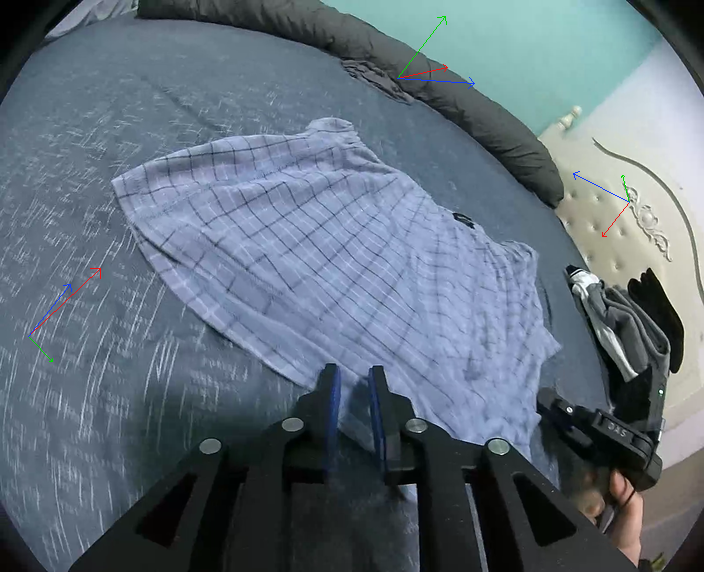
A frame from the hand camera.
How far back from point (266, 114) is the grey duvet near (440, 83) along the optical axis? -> 39.9 cm more distance.
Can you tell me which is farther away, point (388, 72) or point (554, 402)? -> My answer is point (388, 72).
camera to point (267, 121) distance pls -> Point (267, 121) sits about 20.0 cm away.
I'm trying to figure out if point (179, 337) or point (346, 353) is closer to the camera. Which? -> Point (179, 337) is nearer.
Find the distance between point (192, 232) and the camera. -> 12.5 cm from the camera.
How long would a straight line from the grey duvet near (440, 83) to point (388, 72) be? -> It comes to 17.7 cm.
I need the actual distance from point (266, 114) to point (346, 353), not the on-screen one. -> Approximately 23.0 cm.
